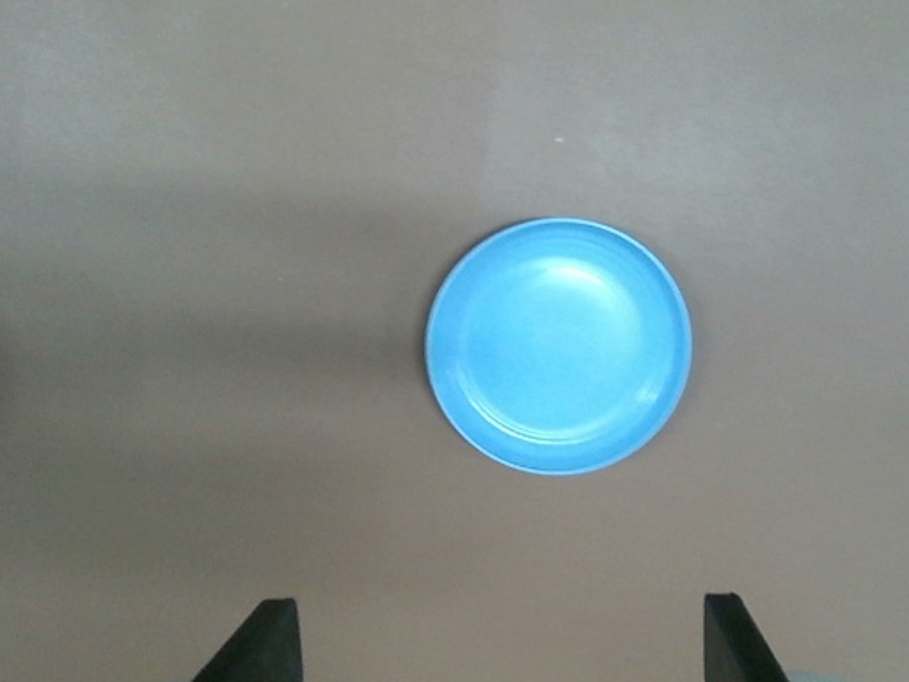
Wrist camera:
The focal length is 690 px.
How much more must the gripper move forward for its fingers to be level with the plain light-blue plate @ (556,334)?
A. 37.3 cm B. 74.7 cm C. 52.8 cm
A
Does reaching the plain light-blue plate @ (556,334) mean moving the hand left or right?
A. left B. right
B
